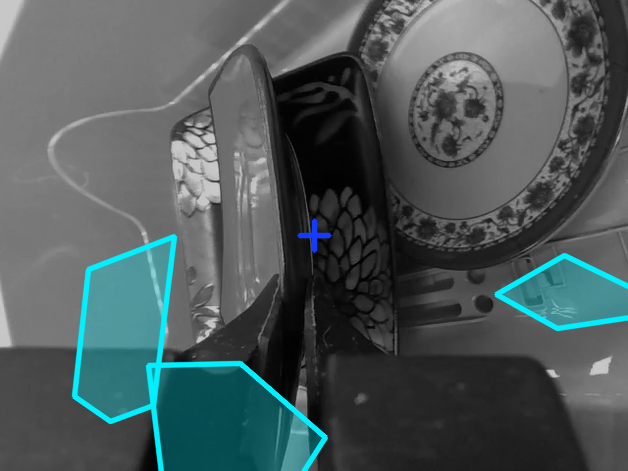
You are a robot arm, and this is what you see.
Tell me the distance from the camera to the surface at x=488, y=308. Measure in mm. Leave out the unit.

198

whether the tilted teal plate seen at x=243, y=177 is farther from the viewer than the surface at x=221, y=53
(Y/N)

N

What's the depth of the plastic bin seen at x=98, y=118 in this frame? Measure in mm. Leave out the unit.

278

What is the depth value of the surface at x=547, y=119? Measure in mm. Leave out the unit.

156

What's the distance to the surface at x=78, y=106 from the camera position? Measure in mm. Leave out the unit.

262

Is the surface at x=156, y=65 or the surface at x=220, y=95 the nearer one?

surface at x=220, y=95

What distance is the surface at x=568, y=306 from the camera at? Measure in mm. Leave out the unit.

176

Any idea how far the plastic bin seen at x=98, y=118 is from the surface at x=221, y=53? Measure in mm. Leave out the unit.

107

